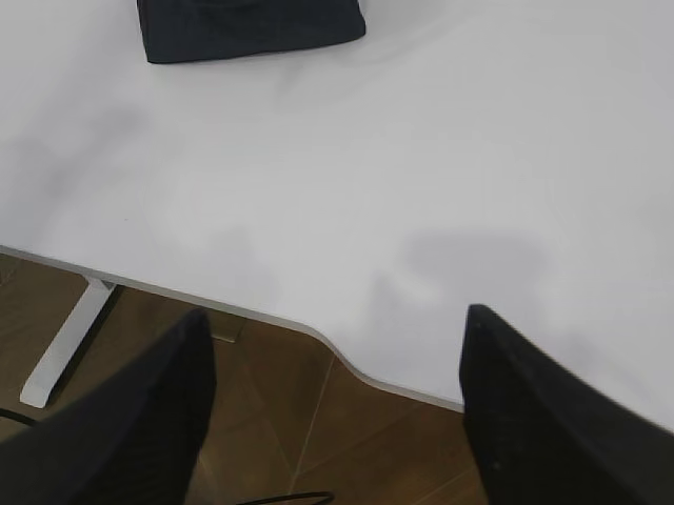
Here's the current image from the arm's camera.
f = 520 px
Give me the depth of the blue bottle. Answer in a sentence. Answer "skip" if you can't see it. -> skip
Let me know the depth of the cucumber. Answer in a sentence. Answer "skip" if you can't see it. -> skip
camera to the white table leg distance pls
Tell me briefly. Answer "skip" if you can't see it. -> Roughly 111.5 cm from the viewpoint.
